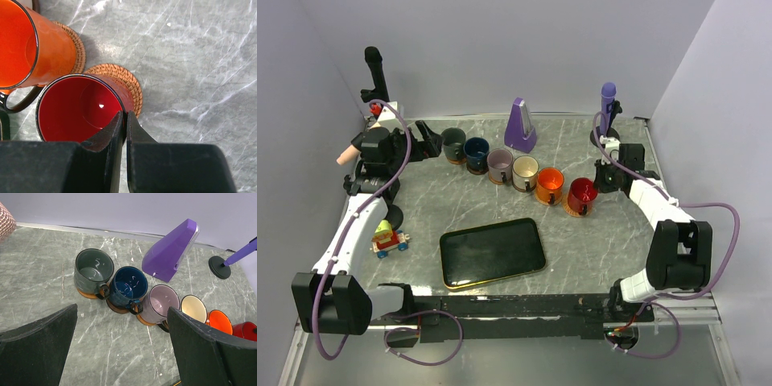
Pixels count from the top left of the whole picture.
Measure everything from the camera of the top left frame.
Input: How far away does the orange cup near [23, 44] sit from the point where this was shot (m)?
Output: Maybe 0.222 metres.
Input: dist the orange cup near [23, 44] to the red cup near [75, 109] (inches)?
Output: Close to 5.0 inches.
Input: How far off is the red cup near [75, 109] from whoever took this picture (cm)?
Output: I'd estimate 19.6 centimetres.
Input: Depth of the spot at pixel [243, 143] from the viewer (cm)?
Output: Roughly 22.7 centimetres from the viewpoint.
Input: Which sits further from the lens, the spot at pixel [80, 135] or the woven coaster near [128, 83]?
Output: The woven coaster near [128, 83], I'd say.
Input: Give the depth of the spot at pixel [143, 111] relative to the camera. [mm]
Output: It's about 239 millimetres away.
